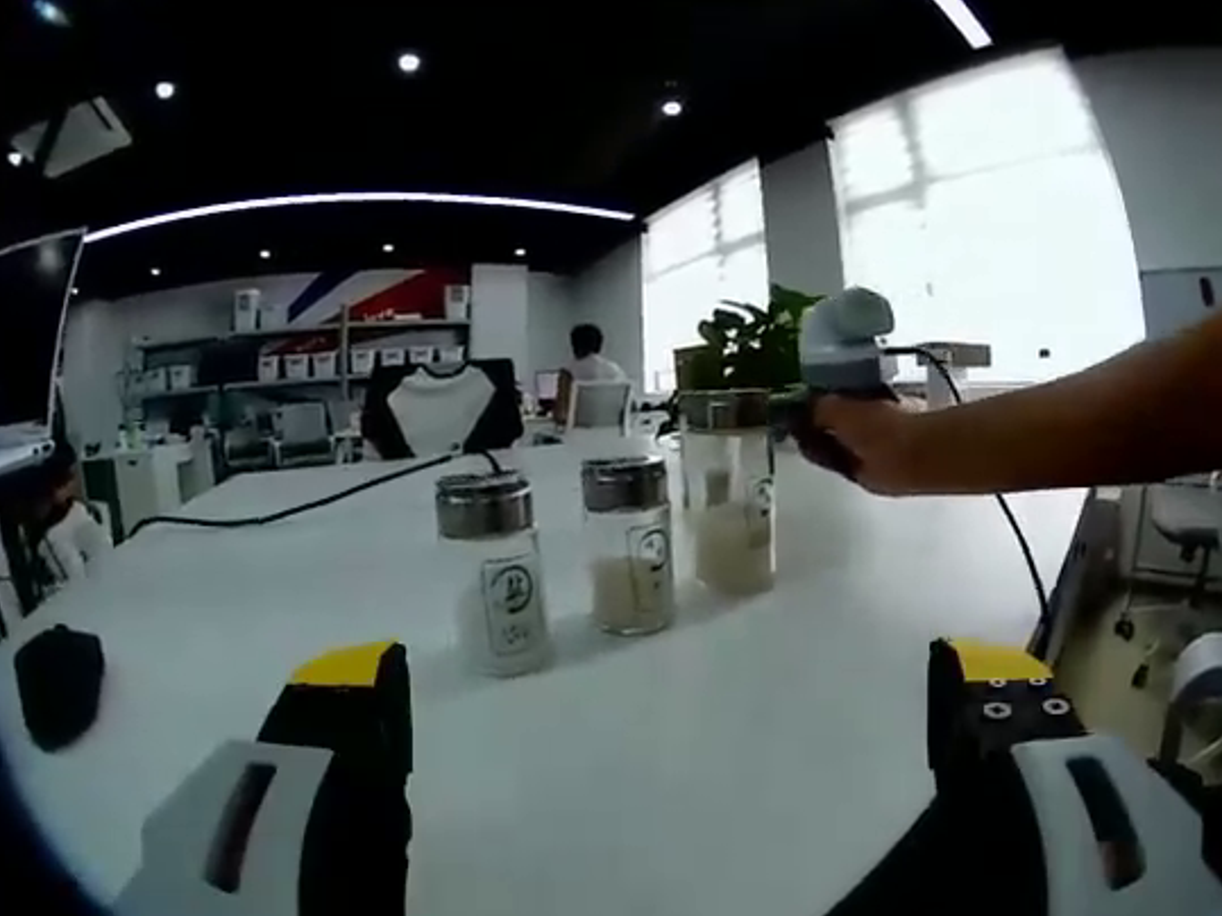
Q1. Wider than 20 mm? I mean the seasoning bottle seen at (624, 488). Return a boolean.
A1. true

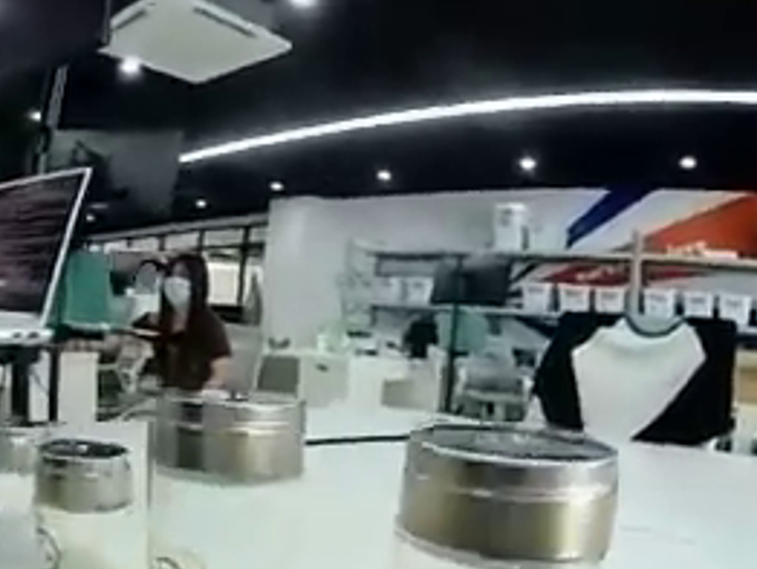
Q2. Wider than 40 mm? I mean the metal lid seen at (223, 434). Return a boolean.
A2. false

